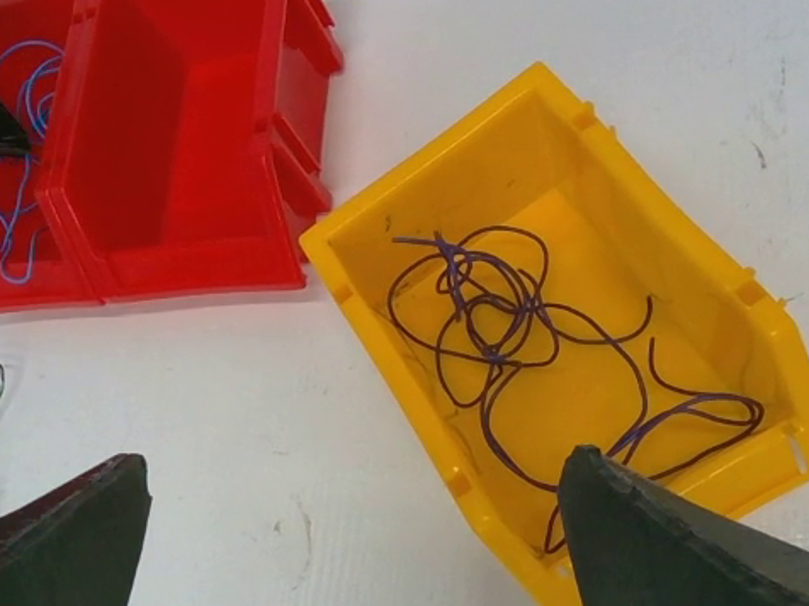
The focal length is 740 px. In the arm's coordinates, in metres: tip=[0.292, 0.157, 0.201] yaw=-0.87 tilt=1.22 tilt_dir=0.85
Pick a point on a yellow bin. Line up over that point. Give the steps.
Yellow bin: pixel (403, 372)
Spot straight below the gripper: (479, 525)
Error right in the picture ≈ -0.024 m
Error up in the picture ≈ 0.057 m
Picture right, in the arm's axes = (cos(yaw), sin(yaw)) = (cos(-0.87), sin(-0.87)) = (0.645, -0.764)
Picture up, in the arm's axes = (-sin(yaw), cos(yaw)) = (0.764, 0.645)
Move = error right × picture right + error up × picture up = -0.024 × (0.645, -0.764) + 0.057 × (0.764, 0.645) = (0.028, 0.055) m
Target = tip + move = (0.292, 0.157) + (0.028, 0.055) = (0.320, 0.212) m
Distance to move = √(0.028² + 0.055²) = 0.062 m
Lined up already (within 0.02 m)? 0.062 ≥ 0.02, so no
